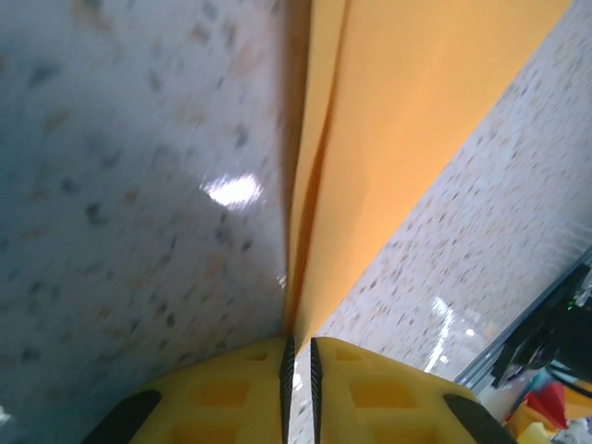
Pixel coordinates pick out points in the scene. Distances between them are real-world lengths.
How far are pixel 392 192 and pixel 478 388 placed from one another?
32.2 cm

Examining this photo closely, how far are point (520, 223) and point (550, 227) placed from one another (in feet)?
0.244

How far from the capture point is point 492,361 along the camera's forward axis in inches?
12.61

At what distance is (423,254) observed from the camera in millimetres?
124

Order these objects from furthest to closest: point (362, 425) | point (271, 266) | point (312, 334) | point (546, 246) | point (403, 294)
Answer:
point (546, 246)
point (403, 294)
point (312, 334)
point (271, 266)
point (362, 425)

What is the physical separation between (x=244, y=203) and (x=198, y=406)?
1.41 inches

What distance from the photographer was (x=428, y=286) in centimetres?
13.9

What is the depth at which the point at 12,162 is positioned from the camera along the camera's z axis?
41mm

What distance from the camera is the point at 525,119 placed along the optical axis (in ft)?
0.426

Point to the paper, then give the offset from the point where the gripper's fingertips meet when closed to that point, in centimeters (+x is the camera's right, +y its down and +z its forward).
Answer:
(407, 139), offset (2.6, -5.4, -0.6)

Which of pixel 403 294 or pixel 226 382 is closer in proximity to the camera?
pixel 226 382

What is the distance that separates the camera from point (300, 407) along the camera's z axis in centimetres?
11.4

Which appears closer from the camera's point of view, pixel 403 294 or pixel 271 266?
pixel 271 266

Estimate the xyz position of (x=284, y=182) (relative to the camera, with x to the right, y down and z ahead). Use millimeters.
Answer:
(-2, -7, 68)

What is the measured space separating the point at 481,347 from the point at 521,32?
0.750 ft

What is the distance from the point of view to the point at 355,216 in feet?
0.287

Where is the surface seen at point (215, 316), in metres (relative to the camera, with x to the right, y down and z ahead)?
(-0.016, 0.019, 0.072)

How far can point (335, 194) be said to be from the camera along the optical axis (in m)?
0.079
